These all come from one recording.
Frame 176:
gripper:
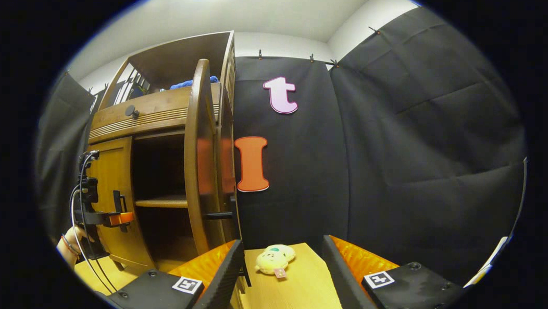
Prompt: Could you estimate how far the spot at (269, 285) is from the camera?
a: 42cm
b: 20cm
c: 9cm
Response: a

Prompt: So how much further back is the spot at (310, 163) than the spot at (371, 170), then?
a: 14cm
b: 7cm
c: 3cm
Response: a

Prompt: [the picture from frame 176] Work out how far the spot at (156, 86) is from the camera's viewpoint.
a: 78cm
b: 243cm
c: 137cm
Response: a

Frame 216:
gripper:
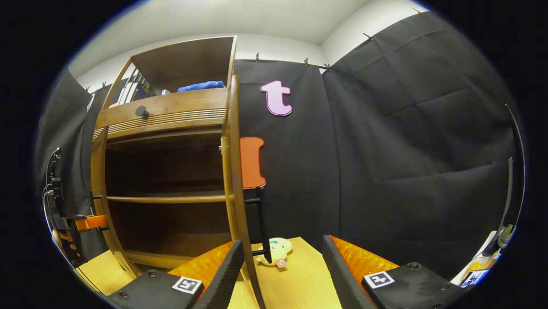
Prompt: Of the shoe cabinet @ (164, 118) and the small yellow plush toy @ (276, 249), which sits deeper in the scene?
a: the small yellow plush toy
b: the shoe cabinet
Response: a

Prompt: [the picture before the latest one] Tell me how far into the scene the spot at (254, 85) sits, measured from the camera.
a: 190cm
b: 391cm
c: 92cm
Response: c

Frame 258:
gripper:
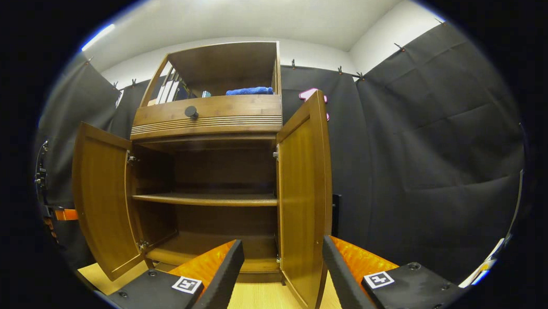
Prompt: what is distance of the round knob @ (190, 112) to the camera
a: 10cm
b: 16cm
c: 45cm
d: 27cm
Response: c

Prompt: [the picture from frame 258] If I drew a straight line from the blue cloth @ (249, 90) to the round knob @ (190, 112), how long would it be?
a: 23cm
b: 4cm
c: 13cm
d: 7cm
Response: a

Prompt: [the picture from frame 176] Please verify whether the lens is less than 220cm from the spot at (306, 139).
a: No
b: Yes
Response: b

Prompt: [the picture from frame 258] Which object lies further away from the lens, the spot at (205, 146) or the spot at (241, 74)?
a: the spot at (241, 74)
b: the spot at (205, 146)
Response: a

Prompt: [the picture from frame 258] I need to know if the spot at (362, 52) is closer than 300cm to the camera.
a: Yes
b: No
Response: a

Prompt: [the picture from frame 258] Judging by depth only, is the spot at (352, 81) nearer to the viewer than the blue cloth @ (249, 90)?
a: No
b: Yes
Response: a

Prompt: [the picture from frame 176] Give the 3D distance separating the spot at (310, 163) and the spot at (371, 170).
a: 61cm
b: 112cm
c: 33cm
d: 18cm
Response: c

